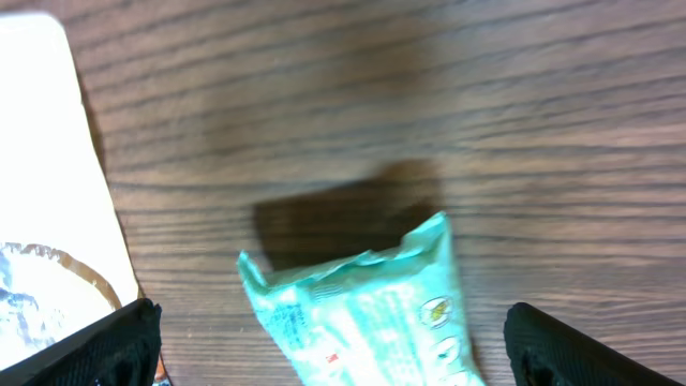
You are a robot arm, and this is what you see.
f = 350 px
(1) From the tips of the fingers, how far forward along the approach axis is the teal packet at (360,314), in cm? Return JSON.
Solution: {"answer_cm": 1.4}
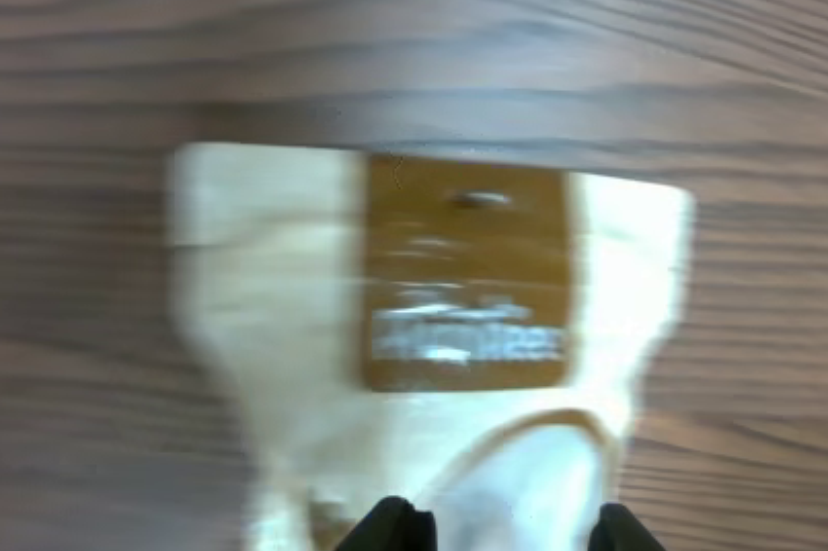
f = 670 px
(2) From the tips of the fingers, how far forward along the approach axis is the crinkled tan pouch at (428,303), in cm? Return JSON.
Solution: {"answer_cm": 9.5}
